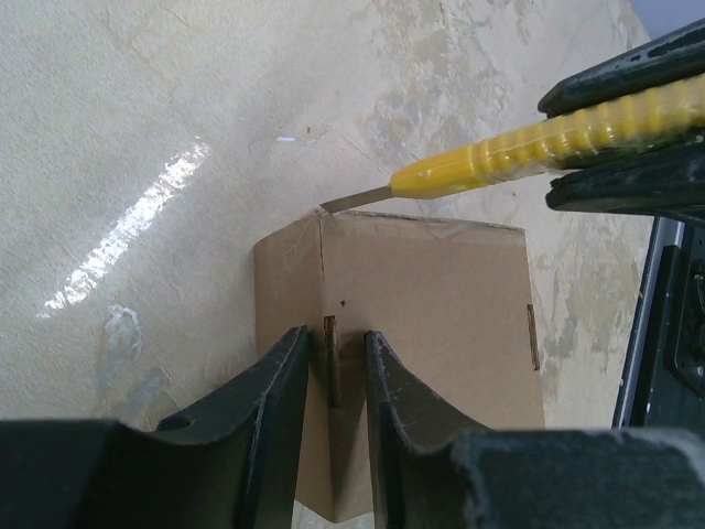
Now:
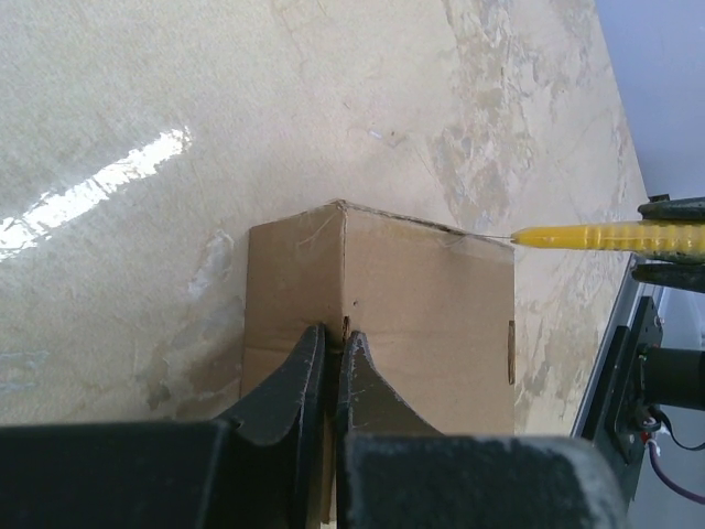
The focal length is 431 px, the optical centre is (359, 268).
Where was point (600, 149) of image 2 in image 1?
[599, 53]
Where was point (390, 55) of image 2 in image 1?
[284, 42]
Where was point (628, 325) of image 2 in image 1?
[676, 243]
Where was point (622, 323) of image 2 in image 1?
[669, 242]
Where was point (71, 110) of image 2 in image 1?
out of view
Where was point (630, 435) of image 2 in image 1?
[698, 368]
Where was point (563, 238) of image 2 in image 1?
moved
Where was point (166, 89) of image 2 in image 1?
[9, 178]
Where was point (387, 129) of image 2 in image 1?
[300, 128]
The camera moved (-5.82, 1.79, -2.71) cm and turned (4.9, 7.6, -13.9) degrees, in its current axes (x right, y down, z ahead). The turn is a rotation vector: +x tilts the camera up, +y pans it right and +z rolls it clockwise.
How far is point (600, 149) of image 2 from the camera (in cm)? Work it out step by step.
In image 1: (599, 53)
Lens distortion: small
With the camera's turn undone = (599, 53) rotated by (-4.9, -7.6, 13.9) degrees = (558, 160)
Disparity in x = 558 - 600 = -42 px
Pixels from centre = 558 - 359 = 199 px
Depth = (focal length · move right - pixels from centre · move ahead) / disparity = (431 · (-5.82) - 199 · (-2.71)) / (-42) = (-2508.42 - (-539.29)) / (-42) = -1969.13 / (-42) = 46.9 cm
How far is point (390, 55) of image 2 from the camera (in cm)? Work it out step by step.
In image 1: (284, 42)
Lens distortion: small
With the camera's turn undone = (284, 42) rotated by (-4.9, -7.6, 13.9) degrees = (280, 64)
Disparity in x = 280 - 390 = -110 px
Pixels from centre = 280 - 359 = -79 px
Depth = (focal length · move right - pixels from centre · move ahead) / disparity = (431 · (-5.82) - (-79) · (-2.71)) / (-110) = (-2508.42 - 214.09) / (-110) = -2722.51 / (-110) = 24.8 cm
